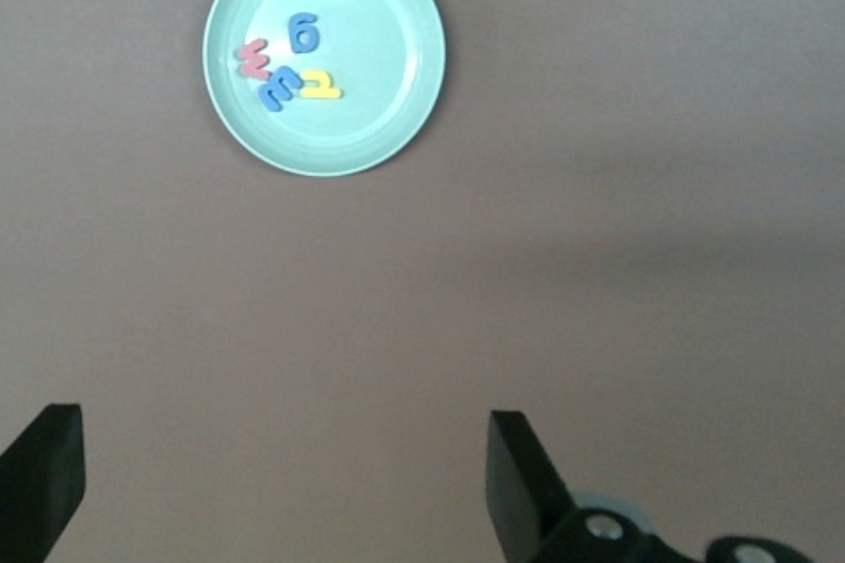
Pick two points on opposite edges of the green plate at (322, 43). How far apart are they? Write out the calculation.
Real span ≈ 19.8 cm
Edge pixels: (205, 53), (444, 53)
Span in pixels = 444 - 205 = 239 px
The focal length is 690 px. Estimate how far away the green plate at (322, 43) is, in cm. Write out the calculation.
Distance = focal length · real span / span in pixels = 690 · 19.8 / 239 = 57.2 cm
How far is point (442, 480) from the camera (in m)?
0.64
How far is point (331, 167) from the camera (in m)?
0.58
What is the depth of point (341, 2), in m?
0.58
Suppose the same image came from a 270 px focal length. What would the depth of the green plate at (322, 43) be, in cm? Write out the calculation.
Distance = focal length · real span / span in pixels = 270 · 19.8 / 239 = 22.4 cm
